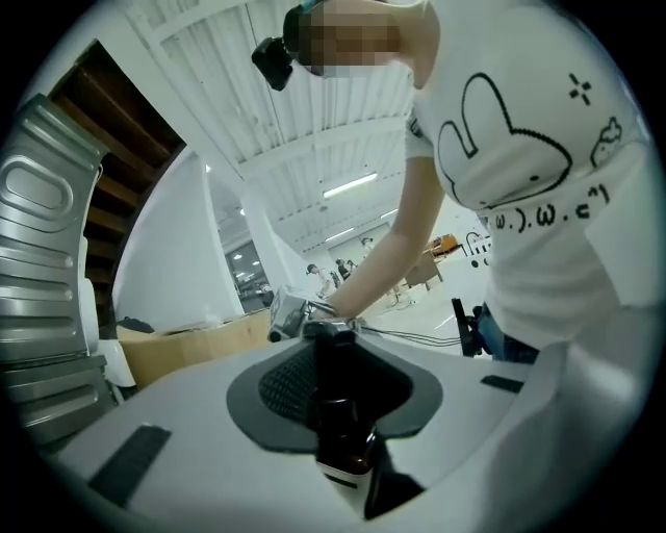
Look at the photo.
1. From the camera, how far is the point at 279,144 in centimetres? Just the number.
169
2. Pick the nearer of the point at 293,140 and the point at 452,248.
point at 293,140
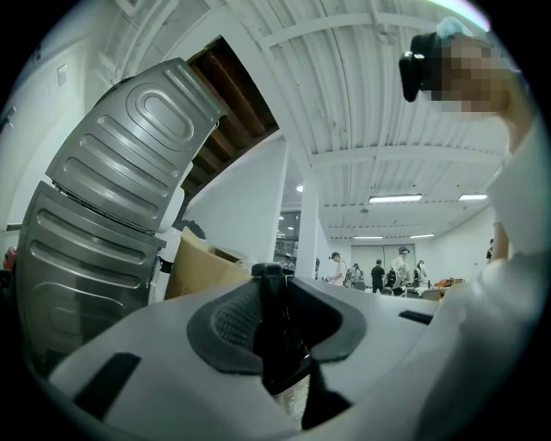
3. From the camera, how far is the point at 196,209 in centimetres? Just the number.
186
4. Pick the nearer of the point at 271,251 and the point at 255,122.
point at 271,251
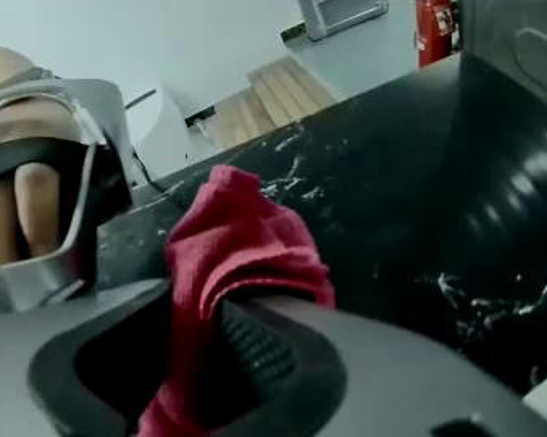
5. From the camera, how far is the cloth located at 239,247 in centimetres? Just the number.
10
6. Pick the nearer of the point at 338,39 and the point at 396,70.
point at 396,70
